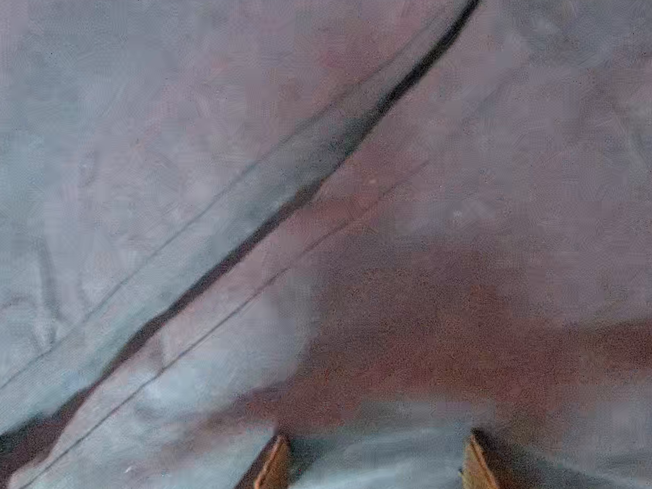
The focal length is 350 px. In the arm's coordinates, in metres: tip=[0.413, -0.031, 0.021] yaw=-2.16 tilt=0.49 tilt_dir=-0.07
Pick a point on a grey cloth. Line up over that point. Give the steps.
Grey cloth: pixel (606, 187)
Where the gripper would land: (379, 448)
Error right in the picture: about 0.055 m
Error up in the picture: about 0.068 m
Picture right, in the arm's axes = (cos(yaw), sin(yaw)) = (cos(-2.16), sin(-2.16)) = (-0.556, -0.831)
Picture up, in the arm's axes = (-sin(yaw), cos(yaw)) = (0.831, -0.556)
Move = error right * picture right + error up * picture up = 0.055 * (-0.556, -0.831) + 0.068 * (0.831, -0.556) = (0.026, -0.084) m
New position = tip + move = (0.413, -0.031) + (0.026, -0.084) = (0.439, -0.115) m
Length of the move = sqrt(0.026^2 + (-0.084)^2) = 0.088 m
Lined up to begin with (within 0.02 m)? 0.088 >= 0.02, so no
